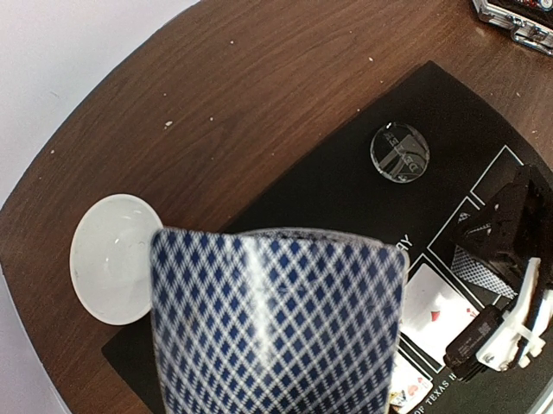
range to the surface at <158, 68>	33.6 cm
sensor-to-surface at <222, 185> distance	28.5 cm
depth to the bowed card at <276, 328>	5.1 cm
